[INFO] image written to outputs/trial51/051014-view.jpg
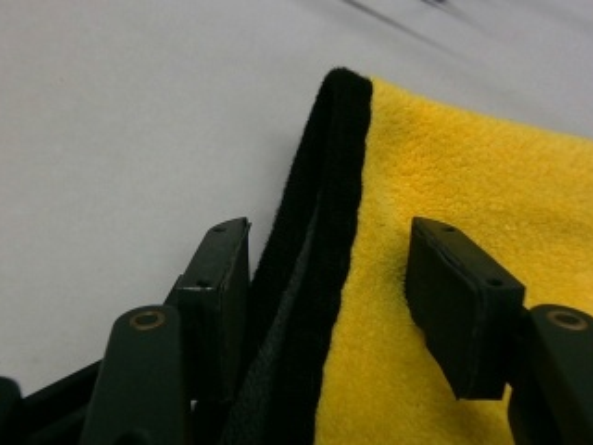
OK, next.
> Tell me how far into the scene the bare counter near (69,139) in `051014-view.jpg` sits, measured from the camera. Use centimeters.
13.0 centimetres.
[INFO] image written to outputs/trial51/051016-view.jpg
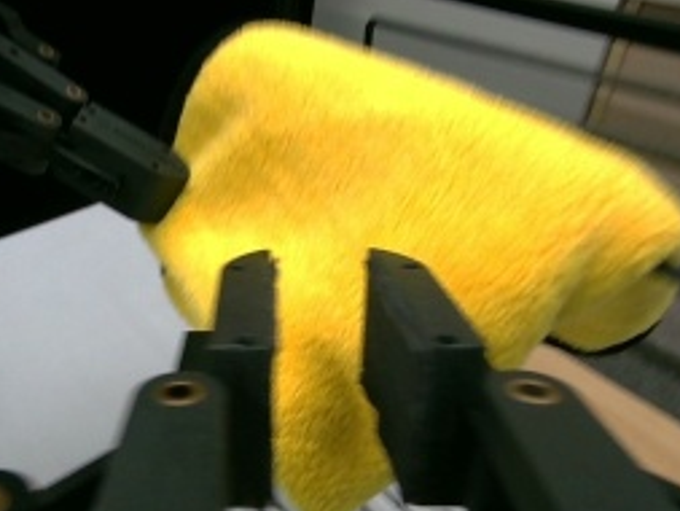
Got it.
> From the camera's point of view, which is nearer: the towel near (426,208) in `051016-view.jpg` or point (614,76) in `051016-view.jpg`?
The towel near (426,208) in `051016-view.jpg`.
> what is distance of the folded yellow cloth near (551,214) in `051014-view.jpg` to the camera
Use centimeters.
10.1 centimetres.
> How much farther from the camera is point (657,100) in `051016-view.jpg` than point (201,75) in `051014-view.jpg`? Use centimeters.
116.3 centimetres.
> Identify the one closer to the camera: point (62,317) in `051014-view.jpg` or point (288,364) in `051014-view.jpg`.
Point (288,364) in `051014-view.jpg`.
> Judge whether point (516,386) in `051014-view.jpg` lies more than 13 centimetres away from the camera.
Nope.
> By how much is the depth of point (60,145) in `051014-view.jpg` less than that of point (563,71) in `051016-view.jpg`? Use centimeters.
124.9 centimetres.
